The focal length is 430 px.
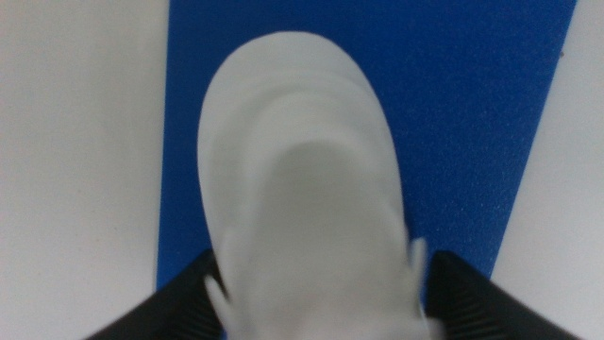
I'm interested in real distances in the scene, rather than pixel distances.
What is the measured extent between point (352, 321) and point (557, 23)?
104mm

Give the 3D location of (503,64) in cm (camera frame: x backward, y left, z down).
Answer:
(-12.8, -6.0, -3.1)

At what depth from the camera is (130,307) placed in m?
0.156

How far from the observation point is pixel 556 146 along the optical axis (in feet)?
0.437

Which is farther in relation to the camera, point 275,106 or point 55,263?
point 55,263

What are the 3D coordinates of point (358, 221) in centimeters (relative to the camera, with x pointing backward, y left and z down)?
(-12.4, -1.6, 1.5)

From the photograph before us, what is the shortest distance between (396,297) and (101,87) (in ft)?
0.366

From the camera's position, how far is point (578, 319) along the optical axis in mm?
149

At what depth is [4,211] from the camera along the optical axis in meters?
0.147

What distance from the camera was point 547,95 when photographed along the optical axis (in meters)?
0.130

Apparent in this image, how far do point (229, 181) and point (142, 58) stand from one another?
0.047 m

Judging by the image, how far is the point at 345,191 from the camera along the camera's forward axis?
12.4 centimetres

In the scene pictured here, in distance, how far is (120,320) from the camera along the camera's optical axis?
8.0 cm

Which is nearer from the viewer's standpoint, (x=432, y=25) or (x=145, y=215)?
(x=432, y=25)

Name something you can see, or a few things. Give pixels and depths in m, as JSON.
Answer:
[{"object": "shoe", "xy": [302, 190], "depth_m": 0.123}, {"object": "mat", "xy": [472, 94], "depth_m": 0.131}]

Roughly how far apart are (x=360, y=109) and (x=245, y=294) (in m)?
0.065

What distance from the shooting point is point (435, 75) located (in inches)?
5.11
